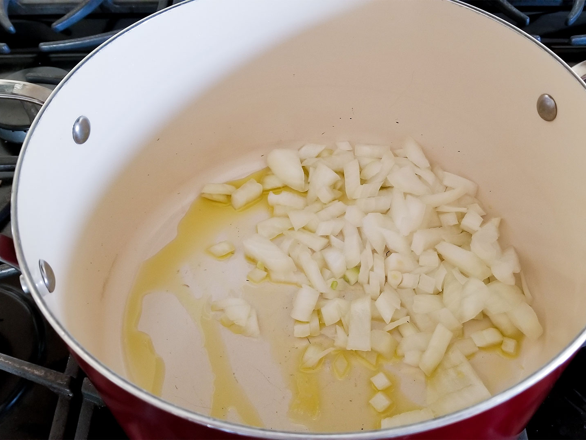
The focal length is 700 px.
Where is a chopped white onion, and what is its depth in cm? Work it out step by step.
Position in the image: (359, 325)
Edges: (358, 350), (361, 298)
Span in pixels = √((361 − 358)² + (350 − 298)²) = 52 px
Physical span ≈ 1.8 cm
Distance from the camera = focal length × physical span ÷ span in pixels = 700 × 1.8 ÷ 52 = 24.2 cm
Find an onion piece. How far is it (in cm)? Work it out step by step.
Position in the image: (463, 260)
Edges: (437, 244), (489, 276)
Span in pixels = √((489 − 437)² + (276 − 244)²) = 61 px
Physical span ≈ 2.2 cm
Distance from the camera = focal length × physical span ÷ span in pixels = 700 × 2.2 ÷ 61 = 25.2 cm
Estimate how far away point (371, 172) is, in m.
0.28
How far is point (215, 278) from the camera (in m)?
0.26
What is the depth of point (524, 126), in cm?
24.9
